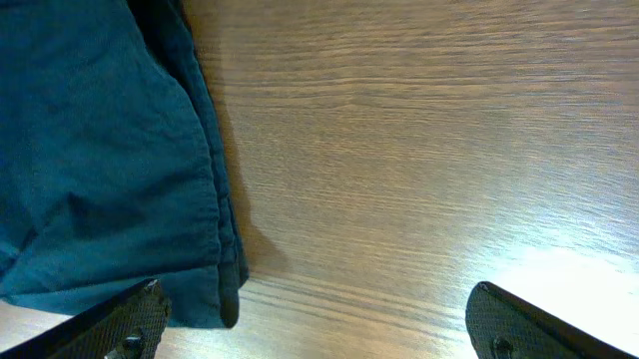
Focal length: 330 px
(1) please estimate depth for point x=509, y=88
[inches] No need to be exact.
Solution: 7in.
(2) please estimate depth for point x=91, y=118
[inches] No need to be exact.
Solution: 11in.
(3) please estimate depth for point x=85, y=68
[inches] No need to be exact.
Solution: 10in.
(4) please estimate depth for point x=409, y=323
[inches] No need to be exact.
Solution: 10in.
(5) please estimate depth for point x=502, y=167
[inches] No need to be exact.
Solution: 8in.
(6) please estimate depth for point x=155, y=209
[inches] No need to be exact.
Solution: 11in.
